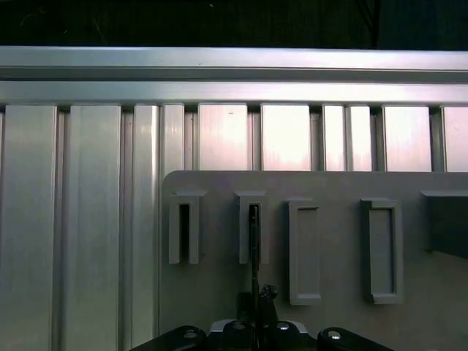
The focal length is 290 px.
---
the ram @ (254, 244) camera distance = 0.159 m.
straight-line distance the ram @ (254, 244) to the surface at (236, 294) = 0.035 m.
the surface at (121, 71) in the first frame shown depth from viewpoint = 0.181 m.
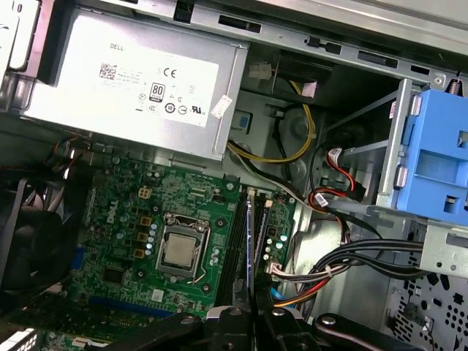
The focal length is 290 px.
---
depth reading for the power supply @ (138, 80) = 0.187 m.
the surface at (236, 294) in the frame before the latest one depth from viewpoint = 0.170 m.
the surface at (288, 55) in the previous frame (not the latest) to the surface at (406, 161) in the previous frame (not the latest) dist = 0.100 m.
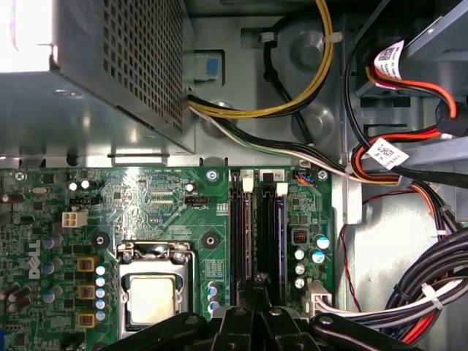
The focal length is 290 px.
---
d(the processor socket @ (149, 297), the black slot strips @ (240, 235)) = 0.071 m.
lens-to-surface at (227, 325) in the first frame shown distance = 0.119 m.
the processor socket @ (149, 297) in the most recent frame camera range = 0.186 m.
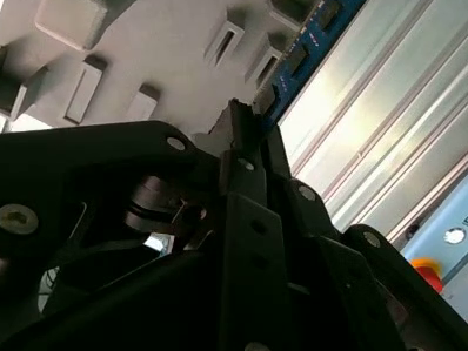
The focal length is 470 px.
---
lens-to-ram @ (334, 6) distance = 0.143 m.
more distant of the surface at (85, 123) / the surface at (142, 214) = The surface at (85, 123).
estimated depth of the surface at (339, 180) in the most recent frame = 0.419 m.
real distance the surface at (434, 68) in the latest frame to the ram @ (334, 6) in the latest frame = 0.254 m.
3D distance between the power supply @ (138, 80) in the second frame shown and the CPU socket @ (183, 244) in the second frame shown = 0.190 m.
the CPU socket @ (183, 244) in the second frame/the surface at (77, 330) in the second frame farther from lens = The CPU socket @ (183, 244) in the second frame.
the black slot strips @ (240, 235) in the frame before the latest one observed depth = 0.186 m.
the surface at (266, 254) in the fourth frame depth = 0.090 m.
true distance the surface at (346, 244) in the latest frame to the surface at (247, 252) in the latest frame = 0.048 m.
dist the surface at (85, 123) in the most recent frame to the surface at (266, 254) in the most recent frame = 0.331 m.
